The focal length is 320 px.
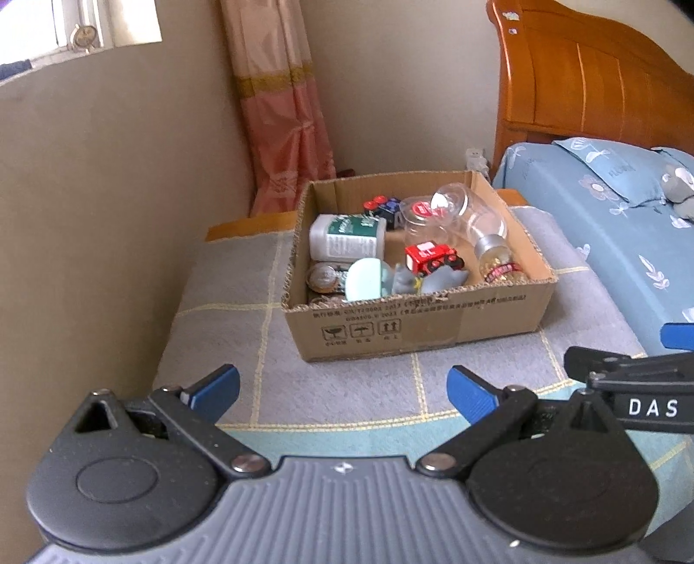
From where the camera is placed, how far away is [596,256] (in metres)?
0.61

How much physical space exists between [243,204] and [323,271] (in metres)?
0.63

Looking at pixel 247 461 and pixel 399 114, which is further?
pixel 399 114

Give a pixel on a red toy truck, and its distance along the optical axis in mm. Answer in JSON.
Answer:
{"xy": [431, 258], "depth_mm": 332}

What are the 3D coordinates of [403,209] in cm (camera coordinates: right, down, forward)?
(7.6, -10.2, 39.2)

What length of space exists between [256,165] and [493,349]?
91.6 centimetres

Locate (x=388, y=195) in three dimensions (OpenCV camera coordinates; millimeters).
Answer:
(66, -138, 452)

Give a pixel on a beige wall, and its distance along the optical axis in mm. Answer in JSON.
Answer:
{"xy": [108, 217], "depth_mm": 321}

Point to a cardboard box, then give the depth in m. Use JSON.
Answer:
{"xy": [417, 325], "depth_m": 0.278}

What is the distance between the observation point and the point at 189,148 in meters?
0.55

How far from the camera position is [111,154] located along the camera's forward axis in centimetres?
31.6

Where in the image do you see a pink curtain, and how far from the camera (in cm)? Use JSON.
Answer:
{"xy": [281, 108], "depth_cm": 79.2}

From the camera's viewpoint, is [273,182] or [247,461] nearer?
[247,461]

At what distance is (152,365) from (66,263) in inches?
7.70

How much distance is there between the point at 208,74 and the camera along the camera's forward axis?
60.2 centimetres

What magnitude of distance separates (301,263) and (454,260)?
0.16 meters

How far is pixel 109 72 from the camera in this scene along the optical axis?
27.4cm

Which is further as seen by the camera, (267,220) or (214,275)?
(267,220)

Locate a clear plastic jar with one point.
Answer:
[430, 214]

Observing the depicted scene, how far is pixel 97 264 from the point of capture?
30.1 cm

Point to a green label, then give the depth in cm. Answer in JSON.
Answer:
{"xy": [347, 236], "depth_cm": 34.8}

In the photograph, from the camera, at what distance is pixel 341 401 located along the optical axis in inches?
11.05

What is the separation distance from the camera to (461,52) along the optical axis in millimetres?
904
